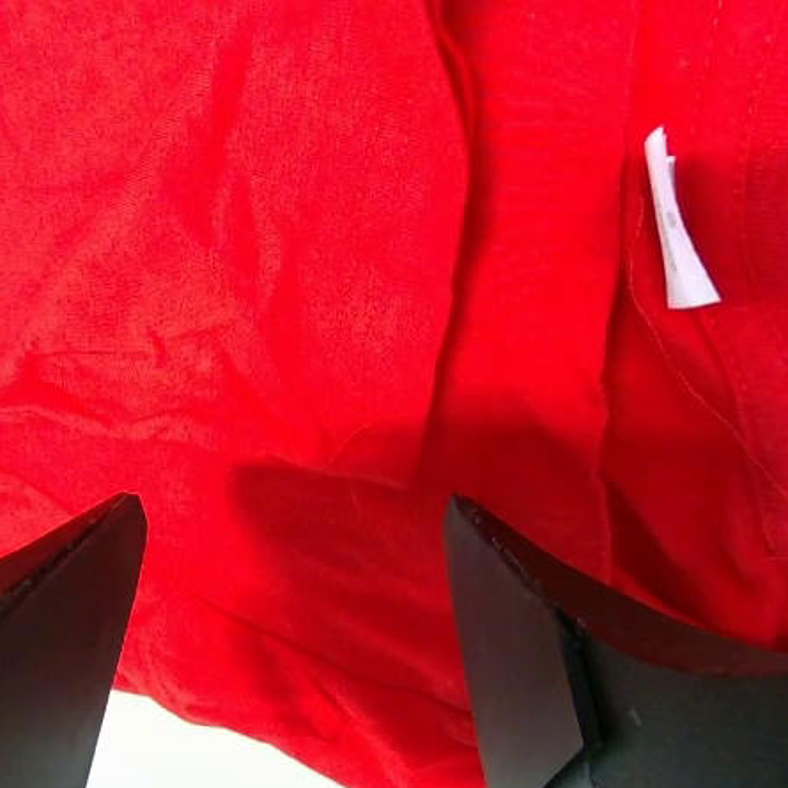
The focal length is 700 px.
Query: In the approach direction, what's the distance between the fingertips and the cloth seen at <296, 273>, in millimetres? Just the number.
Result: 40
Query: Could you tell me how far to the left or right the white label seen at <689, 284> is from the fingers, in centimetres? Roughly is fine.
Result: 6 right
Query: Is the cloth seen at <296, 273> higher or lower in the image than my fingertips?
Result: higher
